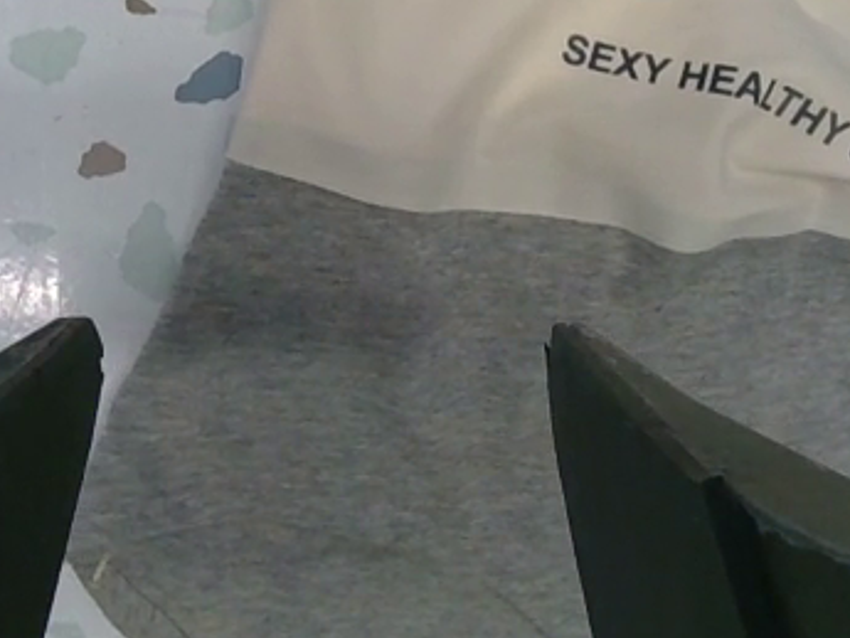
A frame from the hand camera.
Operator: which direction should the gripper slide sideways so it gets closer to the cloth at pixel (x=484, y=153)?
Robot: right
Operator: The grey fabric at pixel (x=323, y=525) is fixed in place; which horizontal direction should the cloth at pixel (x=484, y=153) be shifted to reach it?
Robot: left
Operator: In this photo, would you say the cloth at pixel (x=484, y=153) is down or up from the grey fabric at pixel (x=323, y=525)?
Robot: up
